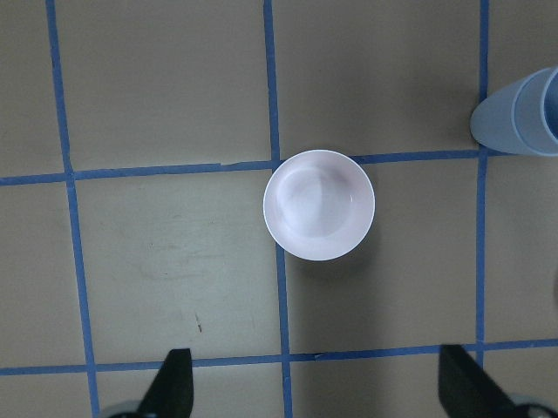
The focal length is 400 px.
Depth to the spot at (x=233, y=202), please. Use meters.
Answer: The spot at (x=233, y=202) appears at a camera distance of 0.473 metres.
What's the camera's distance to the spot at (x=249, y=57)? Use meters.
Answer: From the viewpoint of this photo, the spot at (x=249, y=57) is 0.452 metres away.
Can you tell how far the spot at (x=174, y=289) is from the camera? Use meters.
Answer: In this image, the depth of the spot at (x=174, y=289) is roughly 0.486 metres.
Distance of the spot at (x=91, y=244) from the lens? Use meters.
Answer: Looking through the camera, the spot at (x=91, y=244) is about 0.478 metres away.
What's the distance from my viewpoint to the spot at (x=521, y=49)? Use meters.
Answer: Looking through the camera, the spot at (x=521, y=49) is about 0.454 metres away.
